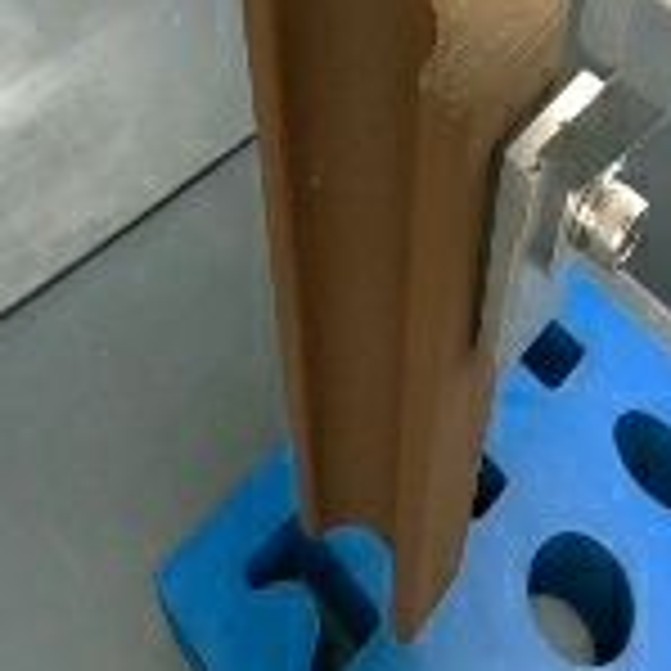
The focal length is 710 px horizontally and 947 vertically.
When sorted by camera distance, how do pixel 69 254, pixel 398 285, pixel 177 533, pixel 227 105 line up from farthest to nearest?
1. pixel 227 105
2. pixel 69 254
3. pixel 177 533
4. pixel 398 285

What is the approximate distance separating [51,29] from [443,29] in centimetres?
36.2

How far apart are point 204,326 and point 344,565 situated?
158mm

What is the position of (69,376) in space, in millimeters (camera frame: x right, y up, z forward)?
(-140, -16, 380)

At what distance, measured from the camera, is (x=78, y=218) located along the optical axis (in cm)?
41.2

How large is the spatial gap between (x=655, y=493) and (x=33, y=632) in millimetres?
293

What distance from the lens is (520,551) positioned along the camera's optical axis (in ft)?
0.921

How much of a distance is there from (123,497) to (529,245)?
0.918 feet

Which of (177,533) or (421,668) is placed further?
(177,533)

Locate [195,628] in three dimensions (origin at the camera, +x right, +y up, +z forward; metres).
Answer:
(-0.052, -0.083, 0.266)

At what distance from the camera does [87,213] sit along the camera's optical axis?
0.415 meters

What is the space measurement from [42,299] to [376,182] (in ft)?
1.034

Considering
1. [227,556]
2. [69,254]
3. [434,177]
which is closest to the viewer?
[434,177]

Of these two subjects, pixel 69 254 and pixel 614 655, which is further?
pixel 69 254

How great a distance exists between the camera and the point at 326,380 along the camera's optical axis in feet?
0.596

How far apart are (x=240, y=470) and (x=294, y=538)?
0.063 m

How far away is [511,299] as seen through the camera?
0.120 meters

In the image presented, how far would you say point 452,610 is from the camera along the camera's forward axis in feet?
0.883

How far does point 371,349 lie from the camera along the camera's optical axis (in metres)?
0.170

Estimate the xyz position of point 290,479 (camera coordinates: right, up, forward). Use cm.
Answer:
(-1.9, -4.6, 29.6)

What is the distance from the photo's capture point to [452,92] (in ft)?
0.332

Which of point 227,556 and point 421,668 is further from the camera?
point 227,556

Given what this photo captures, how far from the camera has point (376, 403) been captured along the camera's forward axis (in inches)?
7.14
